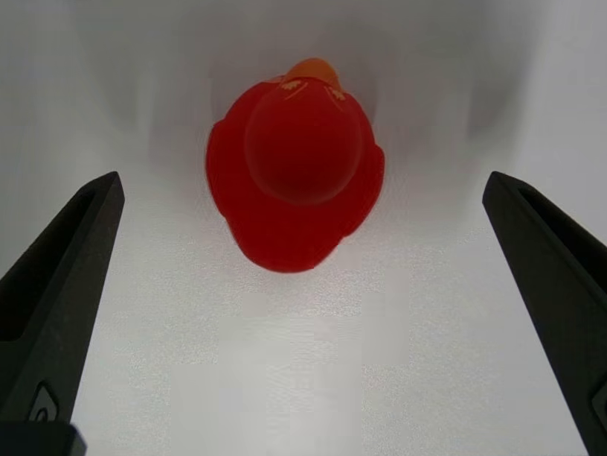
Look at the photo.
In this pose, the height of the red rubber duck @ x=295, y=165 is 0.036 metres.
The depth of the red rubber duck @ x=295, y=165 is 0.105 metres.
